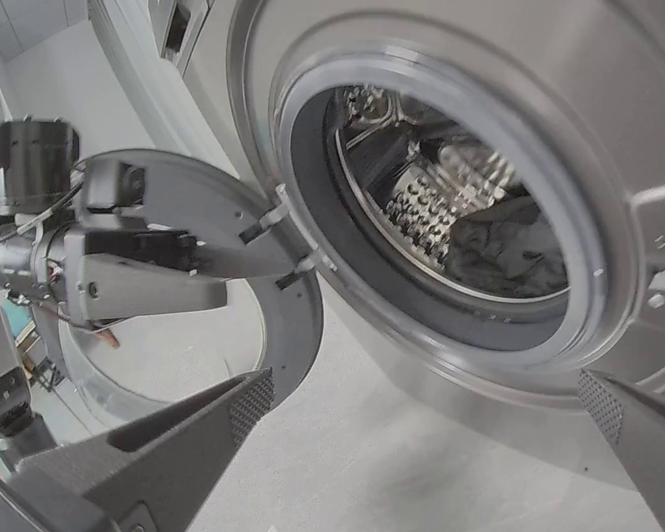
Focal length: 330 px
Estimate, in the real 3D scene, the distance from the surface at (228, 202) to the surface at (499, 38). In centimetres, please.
33.8 cm
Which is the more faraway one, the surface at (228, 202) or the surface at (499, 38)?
the surface at (228, 202)
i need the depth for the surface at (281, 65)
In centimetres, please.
22.9 cm
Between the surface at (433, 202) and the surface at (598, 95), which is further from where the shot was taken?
the surface at (433, 202)
